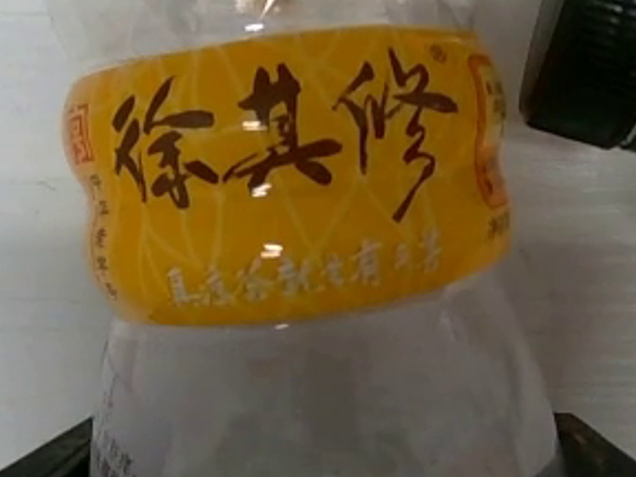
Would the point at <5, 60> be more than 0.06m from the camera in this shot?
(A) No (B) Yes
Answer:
B
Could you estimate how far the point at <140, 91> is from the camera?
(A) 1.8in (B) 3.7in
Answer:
B
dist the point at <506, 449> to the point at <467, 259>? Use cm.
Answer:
2.4cm
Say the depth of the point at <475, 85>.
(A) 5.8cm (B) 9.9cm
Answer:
B
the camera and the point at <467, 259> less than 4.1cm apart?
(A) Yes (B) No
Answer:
B
